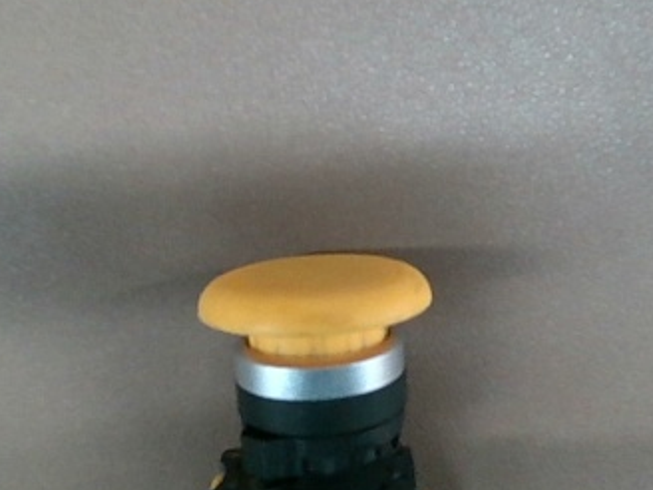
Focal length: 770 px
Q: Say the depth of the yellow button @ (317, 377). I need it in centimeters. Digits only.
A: 12.4
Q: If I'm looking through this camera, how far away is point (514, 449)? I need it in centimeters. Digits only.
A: 15.3
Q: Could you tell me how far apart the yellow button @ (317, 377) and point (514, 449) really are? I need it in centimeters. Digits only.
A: 5.3
